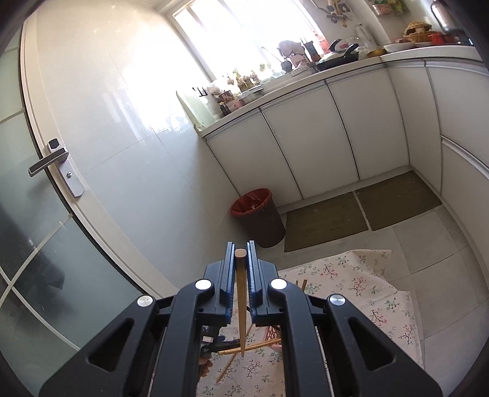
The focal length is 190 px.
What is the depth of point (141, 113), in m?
0.737
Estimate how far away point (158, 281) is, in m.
0.488
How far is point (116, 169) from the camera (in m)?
0.576
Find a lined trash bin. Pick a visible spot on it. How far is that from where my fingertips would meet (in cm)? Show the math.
Where the fingertips would meet: pixel (242, 253), depth ≈ 12.9 cm
Lined trash bin: pixel (260, 220), depth ≈ 103.9 cm
Ahead = object depth − fingertip depth = 103.9 − 12.9 = 91.0 cm
Right of the fingertips ≈ 10.4 cm
Down from the fingertips ≈ 6.6 cm
Straight-line distance = √(ahead² + right² + down²) = √(91.0² + 10.4² + 6.6²) = 91.8 cm
